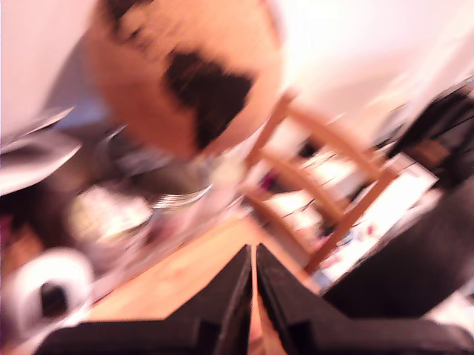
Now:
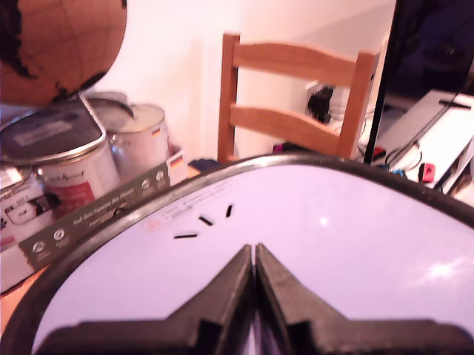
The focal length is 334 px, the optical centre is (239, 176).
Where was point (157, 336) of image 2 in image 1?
on the gripper
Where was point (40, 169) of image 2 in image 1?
[159, 210]
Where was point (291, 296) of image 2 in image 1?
on the gripper
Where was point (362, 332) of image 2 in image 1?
on the gripper
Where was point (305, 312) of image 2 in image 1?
on the gripper
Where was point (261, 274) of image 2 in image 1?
on the gripper
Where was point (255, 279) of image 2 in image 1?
on the gripper
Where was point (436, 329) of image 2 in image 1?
on the gripper
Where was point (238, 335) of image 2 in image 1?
on the gripper
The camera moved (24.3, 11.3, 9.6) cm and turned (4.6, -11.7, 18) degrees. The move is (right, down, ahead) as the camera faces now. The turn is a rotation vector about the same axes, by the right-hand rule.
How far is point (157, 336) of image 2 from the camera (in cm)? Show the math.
Match in image 1: it moves with the camera, so can't triangulate
Estimated depth ≈ 5.5 cm
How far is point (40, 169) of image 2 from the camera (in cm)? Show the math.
Match in image 1: (159, 210)
Lens distortion: small
With the camera's turn undone = (159, 210) rotated by (-4.6, 11.7, -18) degrees = (245, 248)
Shift in x = 245 - 40 = 205 px
Pixels from centre = 245 - 239 = 6 px
Depth = (focal length * move right - pixels from centre * move ahead) / shift = (334 * 24.3 - 6 * 9.6) / 205 = (8116.2 - 57.6) / 205 = 8058.6 / 205 = 39.3 cm
